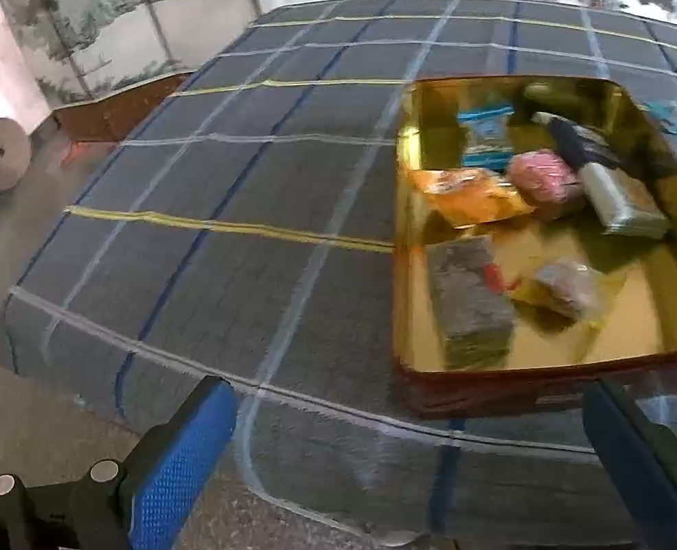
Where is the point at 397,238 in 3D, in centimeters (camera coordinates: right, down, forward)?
(2.8, -1.7, 19.9)

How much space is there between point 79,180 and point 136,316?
1.990 m

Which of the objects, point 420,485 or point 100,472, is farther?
point 420,485

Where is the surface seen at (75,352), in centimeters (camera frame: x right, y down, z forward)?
(-19.7, 5.7, 26.6)

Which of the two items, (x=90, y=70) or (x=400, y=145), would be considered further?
(x=90, y=70)

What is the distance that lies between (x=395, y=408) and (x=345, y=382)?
0.030 m

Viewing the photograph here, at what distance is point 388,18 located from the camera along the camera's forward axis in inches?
20.70

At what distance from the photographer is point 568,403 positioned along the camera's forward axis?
0.171 metres

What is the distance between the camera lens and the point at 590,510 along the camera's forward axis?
140mm

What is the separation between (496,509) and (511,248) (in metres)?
0.151

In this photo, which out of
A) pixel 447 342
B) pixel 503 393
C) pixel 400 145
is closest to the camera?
pixel 503 393

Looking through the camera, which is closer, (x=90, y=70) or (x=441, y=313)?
(x=441, y=313)

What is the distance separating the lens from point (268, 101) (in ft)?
1.381

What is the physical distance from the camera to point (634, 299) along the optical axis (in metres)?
0.196

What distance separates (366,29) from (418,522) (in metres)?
0.564

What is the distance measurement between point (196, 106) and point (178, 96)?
0.064 metres

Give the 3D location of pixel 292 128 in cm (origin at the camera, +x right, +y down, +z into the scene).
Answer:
(-4.5, -13.4, 37.5)

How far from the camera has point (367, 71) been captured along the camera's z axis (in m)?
0.422

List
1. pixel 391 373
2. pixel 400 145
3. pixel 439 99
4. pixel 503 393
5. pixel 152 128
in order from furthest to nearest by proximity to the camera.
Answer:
pixel 152 128
pixel 439 99
pixel 400 145
pixel 391 373
pixel 503 393

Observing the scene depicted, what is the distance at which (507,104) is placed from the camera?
293mm

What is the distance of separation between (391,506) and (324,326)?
0.104 m

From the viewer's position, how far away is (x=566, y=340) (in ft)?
0.638

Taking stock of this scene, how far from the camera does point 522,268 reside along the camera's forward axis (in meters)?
0.227
